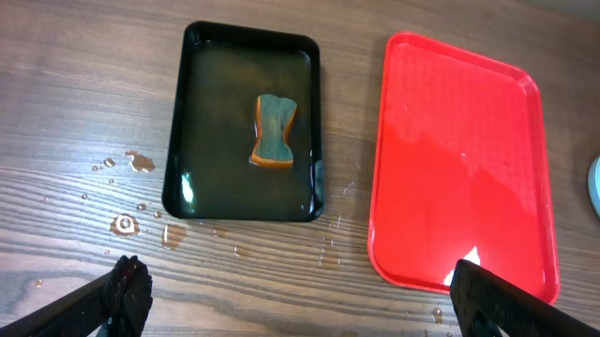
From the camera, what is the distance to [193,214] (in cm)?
36.5

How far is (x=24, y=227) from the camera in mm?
329

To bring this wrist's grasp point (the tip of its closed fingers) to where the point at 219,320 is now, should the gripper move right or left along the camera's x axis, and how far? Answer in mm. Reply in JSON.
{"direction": "left", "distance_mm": 91}

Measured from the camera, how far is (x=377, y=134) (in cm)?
44.7

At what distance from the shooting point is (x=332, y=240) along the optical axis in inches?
15.58

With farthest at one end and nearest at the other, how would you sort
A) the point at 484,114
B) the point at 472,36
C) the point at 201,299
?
the point at 472,36
the point at 484,114
the point at 201,299

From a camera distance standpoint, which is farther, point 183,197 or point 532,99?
point 532,99

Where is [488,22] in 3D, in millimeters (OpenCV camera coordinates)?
(365, -284, 584)

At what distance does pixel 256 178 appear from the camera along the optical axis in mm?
394

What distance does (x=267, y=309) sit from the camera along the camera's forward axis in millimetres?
356

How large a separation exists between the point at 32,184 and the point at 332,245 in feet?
1.177

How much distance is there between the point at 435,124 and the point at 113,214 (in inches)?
18.42

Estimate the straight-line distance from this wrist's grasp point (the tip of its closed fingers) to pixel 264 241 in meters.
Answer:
0.291

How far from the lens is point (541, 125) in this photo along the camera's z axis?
20.21 inches

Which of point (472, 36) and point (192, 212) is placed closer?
point (192, 212)

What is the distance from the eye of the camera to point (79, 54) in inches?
15.53

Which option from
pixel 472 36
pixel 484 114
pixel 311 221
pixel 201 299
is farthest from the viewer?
pixel 472 36

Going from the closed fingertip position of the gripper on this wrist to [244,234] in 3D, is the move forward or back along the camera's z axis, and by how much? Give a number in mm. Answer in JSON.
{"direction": "forward", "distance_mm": 279}

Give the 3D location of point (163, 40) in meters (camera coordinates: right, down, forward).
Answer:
(-0.193, -0.182, 0.426)

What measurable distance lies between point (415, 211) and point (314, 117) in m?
0.196

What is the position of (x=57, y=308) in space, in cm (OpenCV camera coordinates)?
(-5.2, 3.0, 6.4)

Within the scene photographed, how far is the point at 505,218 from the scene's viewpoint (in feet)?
1.516

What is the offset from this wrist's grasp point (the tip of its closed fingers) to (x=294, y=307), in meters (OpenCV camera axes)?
(-0.006, 0.132, 0.268)

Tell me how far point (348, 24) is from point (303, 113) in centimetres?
19.3

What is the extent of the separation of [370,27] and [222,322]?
49.5cm

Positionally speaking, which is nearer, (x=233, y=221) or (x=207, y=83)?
(x=233, y=221)

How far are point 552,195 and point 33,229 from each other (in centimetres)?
72.7
